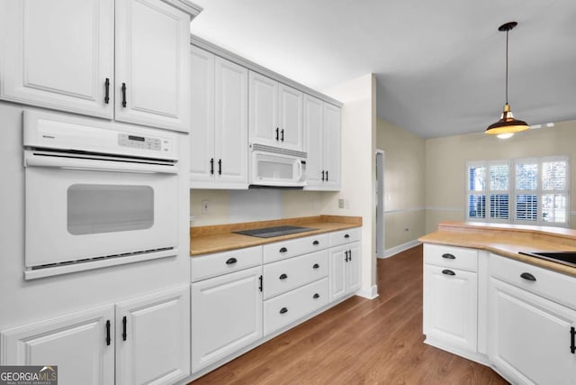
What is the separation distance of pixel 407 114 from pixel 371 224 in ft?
9.16

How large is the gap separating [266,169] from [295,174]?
1.30 ft

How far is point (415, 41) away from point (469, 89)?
6.11ft

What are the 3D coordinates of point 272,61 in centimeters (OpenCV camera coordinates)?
(-18, -147, 311)

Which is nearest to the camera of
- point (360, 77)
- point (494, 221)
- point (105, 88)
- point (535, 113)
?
point (105, 88)

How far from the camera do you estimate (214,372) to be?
78.4 inches

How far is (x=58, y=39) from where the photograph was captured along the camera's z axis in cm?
133

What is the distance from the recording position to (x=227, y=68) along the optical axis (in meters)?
2.36

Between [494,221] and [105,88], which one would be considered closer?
[105,88]

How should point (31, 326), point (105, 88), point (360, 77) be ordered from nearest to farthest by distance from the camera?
point (31, 326), point (105, 88), point (360, 77)

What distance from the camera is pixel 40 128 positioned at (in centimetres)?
127

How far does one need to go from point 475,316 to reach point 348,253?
4.71 ft

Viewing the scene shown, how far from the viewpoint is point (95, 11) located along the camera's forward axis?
1432 mm

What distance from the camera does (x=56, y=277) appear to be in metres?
1.32

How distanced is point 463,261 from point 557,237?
700 millimetres

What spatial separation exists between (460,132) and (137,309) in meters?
7.47

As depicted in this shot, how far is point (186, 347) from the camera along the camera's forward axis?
1.78 m

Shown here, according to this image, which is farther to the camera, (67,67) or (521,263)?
(521,263)

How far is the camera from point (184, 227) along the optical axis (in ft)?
5.87

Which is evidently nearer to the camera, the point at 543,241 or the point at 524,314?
the point at 524,314

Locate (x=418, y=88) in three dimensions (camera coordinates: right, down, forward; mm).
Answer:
(1853, -1475, 3928)

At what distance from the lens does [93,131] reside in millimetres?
1421

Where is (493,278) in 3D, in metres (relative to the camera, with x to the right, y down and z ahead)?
(1.44, 0.60, 1.93)
